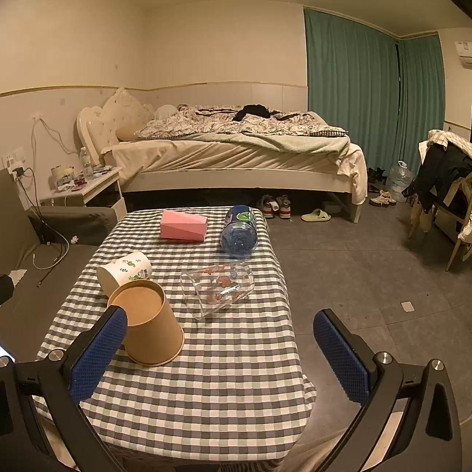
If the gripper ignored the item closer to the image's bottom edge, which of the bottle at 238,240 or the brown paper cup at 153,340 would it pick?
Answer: the bottle
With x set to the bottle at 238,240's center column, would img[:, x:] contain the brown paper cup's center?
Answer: no
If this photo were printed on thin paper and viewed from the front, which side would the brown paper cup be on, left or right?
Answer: left
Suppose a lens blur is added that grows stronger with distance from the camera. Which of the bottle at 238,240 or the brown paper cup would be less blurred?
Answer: the brown paper cup
